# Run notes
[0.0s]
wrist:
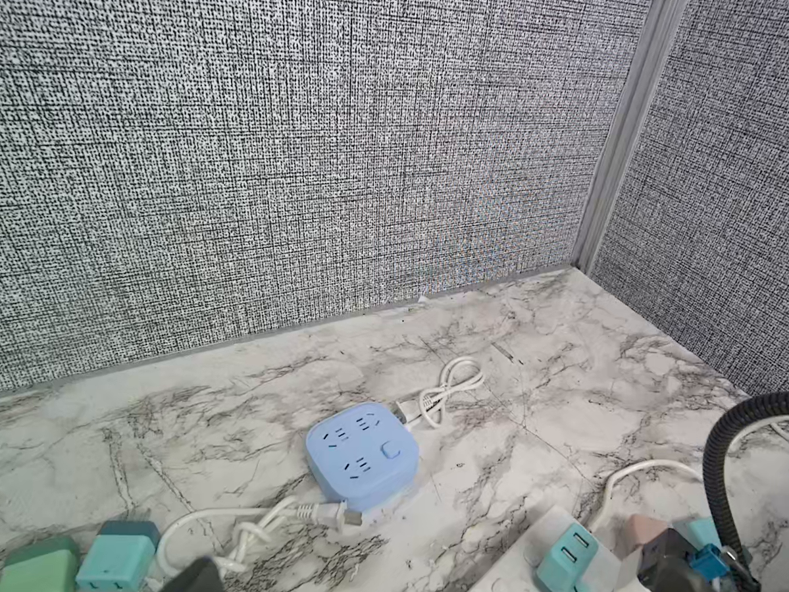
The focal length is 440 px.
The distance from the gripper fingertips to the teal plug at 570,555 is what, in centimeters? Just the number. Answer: 28.2
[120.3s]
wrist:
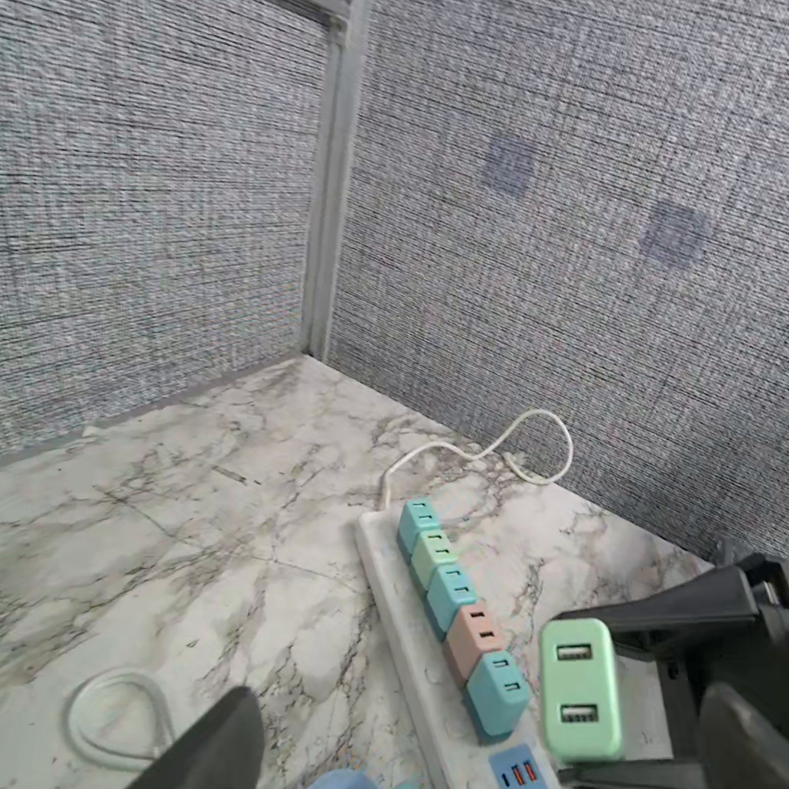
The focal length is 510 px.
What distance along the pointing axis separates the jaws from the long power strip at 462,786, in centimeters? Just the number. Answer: 13.7
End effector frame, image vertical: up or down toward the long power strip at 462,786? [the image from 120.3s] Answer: down
